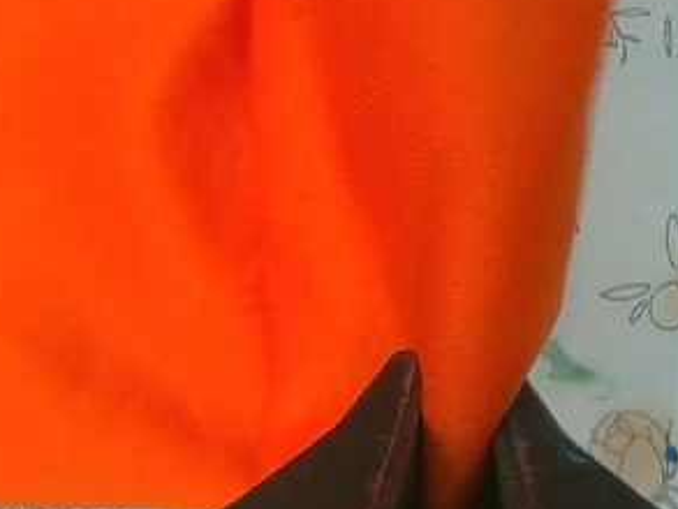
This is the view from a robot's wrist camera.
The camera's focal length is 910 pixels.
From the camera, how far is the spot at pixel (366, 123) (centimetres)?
~15.5 centimetres
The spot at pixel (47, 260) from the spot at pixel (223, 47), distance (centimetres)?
~5.3 centimetres
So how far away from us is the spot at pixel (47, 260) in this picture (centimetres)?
~18.3 centimetres
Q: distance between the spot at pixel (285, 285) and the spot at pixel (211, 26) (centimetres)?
~5.1 centimetres
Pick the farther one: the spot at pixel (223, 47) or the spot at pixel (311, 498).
the spot at pixel (223, 47)
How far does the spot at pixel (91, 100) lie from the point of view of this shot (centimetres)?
~18.0 centimetres
